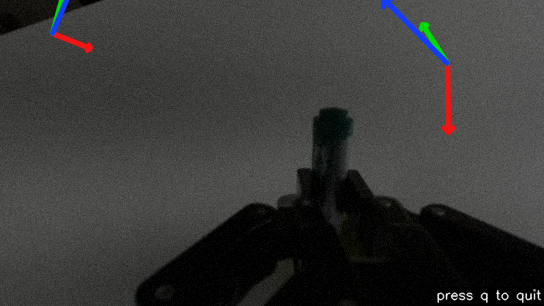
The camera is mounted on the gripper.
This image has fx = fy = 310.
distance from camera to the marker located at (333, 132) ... 14.4 cm
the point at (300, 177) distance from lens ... 15.8 cm
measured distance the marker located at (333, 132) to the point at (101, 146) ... 23.8 cm
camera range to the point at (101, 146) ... 29.0 cm
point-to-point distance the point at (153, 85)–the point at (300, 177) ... 21.6 cm
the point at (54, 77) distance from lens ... 30.7 cm
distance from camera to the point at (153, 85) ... 30.8 cm
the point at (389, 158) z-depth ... 29.7 cm
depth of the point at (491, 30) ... 33.8 cm
